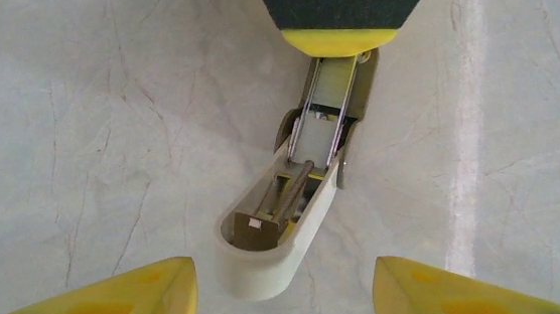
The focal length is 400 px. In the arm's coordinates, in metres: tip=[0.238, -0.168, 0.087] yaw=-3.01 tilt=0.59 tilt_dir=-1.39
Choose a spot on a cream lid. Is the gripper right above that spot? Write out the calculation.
Cream lid: pixel (258, 274)
Going straight down, the gripper lands at: (286, 273)
Offset right in the image ≈ -0.007 m
Offset up in the image ≈ 0.000 m
Image right, in the arm's axes = (cos(yaw), sin(yaw)) = (cos(-3.01), sin(-3.01)) = (-0.991, -0.131)
Image up, in the arm's axes = (-sin(yaw), cos(yaw)) = (0.131, -0.991)
Move = offset right × image right + offset up × image up = -0.007 × (-0.991, -0.131) + 0.000 × (0.131, -0.991) = (0.007, 0.001) m
Target = tip + move = (0.238, -0.168) + (0.007, 0.001) = (0.245, -0.167) m
Length of the move = √(0.007² + 0.001²) = 0.007 m
Lined up (within 0.02 m)? 0.007 < 0.02, so yes
